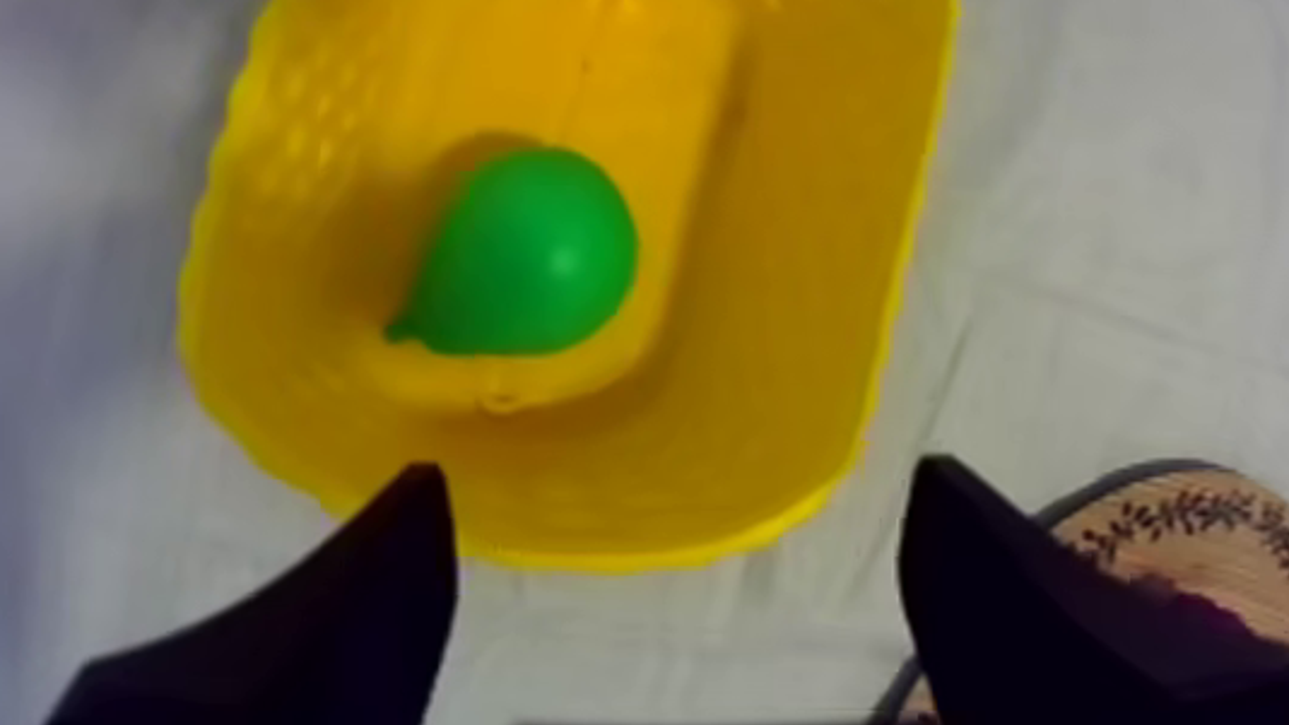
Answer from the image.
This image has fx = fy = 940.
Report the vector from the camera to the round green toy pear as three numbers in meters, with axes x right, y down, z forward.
-0.048, -0.013, 0.313

